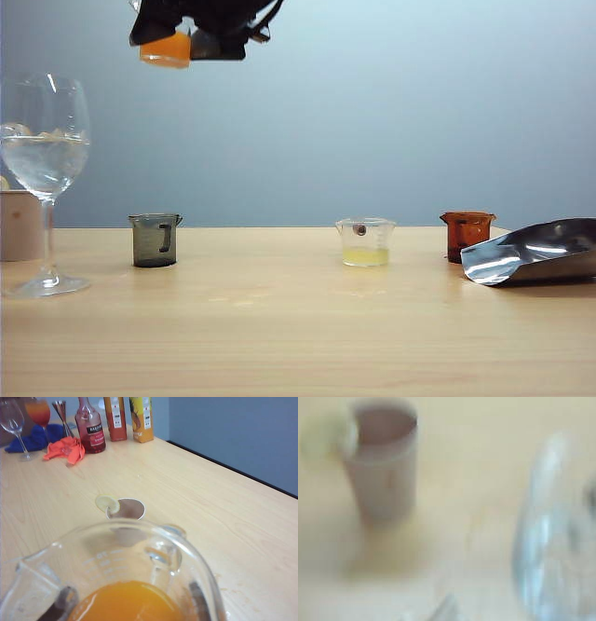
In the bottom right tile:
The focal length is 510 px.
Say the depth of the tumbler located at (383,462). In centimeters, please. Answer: about 41 cm
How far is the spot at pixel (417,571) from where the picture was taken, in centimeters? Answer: about 44 cm
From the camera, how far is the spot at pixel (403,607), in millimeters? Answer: about 418 mm
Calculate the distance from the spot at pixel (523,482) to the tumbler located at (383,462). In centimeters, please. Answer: about 16 cm
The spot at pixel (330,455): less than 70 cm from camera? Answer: yes
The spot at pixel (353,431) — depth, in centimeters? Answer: about 42 cm
